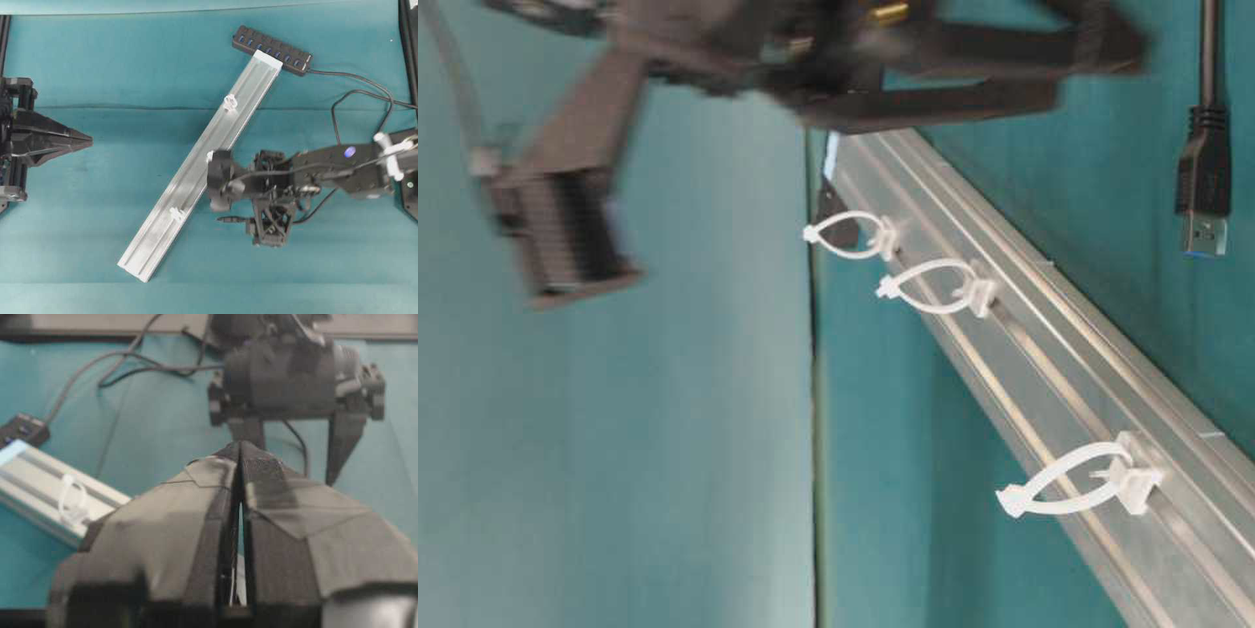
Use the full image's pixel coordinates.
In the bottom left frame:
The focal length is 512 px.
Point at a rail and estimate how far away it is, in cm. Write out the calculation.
Position in the image: (32, 484)
Edge pixels: (38, 525), (69, 466)
Span in the image = √((69 − 38)² + (525 − 466)²) = 67 px
Physical span ≈ 6.7 cm
Depth = focal length × physical span ÷ span in the image = 512 × 6.7 ÷ 67 = 51.2 cm
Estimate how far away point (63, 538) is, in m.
0.478
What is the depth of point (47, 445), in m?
0.590
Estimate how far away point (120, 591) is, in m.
0.067
